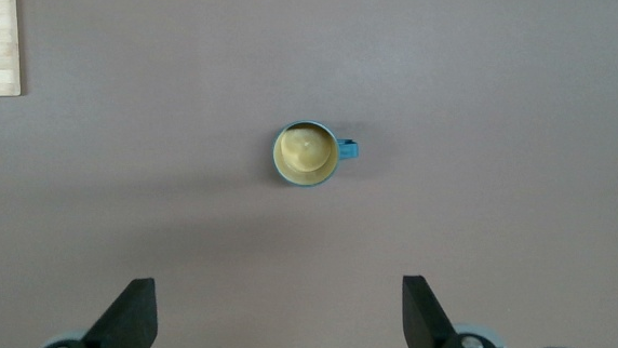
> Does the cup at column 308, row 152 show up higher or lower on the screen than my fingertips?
higher
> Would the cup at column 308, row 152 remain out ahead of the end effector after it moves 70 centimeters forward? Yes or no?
no
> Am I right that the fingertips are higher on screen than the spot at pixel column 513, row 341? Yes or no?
yes
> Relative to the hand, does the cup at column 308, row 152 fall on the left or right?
right
